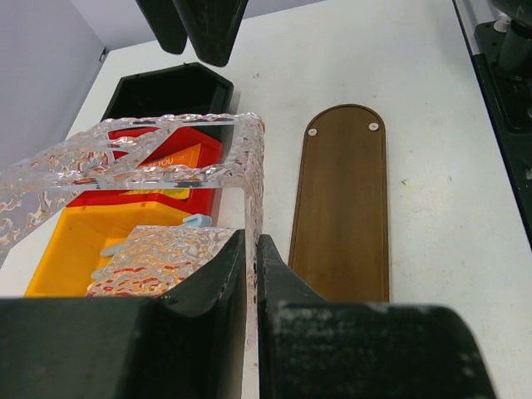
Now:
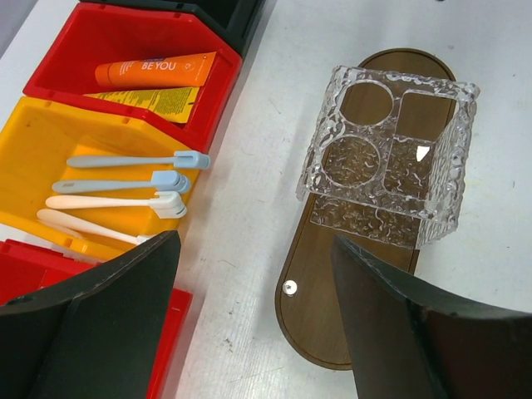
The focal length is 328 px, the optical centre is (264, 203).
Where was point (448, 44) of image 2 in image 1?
[372, 95]
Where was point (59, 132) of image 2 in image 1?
[92, 230]
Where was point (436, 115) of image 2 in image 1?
[374, 144]
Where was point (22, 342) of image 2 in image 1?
on the gripper
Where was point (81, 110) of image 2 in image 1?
[109, 206]
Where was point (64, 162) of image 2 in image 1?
[98, 254]
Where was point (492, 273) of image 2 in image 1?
[455, 250]
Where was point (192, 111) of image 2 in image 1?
[191, 188]
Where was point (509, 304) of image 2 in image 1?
[477, 270]
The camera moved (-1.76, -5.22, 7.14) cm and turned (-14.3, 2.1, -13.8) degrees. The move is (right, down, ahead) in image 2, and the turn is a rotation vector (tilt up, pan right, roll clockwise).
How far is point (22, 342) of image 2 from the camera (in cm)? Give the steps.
In image 1: it moves with the camera, so can't triangulate
Depth ~ 5.6 cm
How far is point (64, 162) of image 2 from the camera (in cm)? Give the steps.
In image 1: (98, 254)
Lens distortion: small
Corrected for the turn = (98, 254) rotated by (14.3, -2.1, 13.8) degrees = (84, 129)
Parallax in y = 129 - 162 = -33 px
Pixels from centre = 129 - 203 = -74 px
Depth = (focal length * move down - pixels from centre * move ahead) / parallax = (328 * (-5.22) - (-74) * 7.14) / (-33) = (-1712.16 - (-528.36)) / (-33) = -1183.8 / (-33) = 35.9 cm
